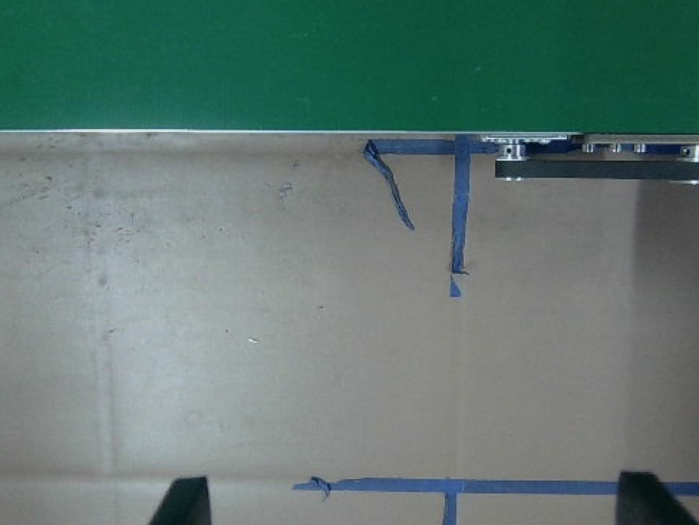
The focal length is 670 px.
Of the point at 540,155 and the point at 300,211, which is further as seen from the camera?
the point at 300,211

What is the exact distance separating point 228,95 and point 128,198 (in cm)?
12.7

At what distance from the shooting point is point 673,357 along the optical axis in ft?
1.496

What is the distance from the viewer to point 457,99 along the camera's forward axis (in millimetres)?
364

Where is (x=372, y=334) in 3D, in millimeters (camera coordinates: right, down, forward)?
(16, 50, 462)

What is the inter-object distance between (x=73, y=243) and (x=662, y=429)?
0.427 meters

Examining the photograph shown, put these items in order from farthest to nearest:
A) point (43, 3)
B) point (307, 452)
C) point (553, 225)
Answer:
point (307, 452), point (553, 225), point (43, 3)

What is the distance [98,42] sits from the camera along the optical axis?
368 mm

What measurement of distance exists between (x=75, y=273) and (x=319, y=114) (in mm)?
215

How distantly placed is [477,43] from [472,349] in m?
0.206

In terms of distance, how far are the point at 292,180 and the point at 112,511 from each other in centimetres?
27.6

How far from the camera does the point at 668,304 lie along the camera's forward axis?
0.450 metres

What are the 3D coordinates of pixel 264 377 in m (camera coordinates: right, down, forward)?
(-0.059, 0.081, 0.470)

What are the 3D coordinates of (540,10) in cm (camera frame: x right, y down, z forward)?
(10.3, -13.6, 35.6)

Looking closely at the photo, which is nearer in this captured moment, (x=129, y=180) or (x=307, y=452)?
(x=129, y=180)

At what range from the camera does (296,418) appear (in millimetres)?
474

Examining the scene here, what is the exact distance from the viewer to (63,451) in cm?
48.6

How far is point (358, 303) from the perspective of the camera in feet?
1.505

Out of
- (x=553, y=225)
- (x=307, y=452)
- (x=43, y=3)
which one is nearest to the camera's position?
(x=43, y=3)

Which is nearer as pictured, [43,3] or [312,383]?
[43,3]

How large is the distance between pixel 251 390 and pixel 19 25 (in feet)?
0.886

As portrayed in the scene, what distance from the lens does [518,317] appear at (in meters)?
0.456

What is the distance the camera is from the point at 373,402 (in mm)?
470
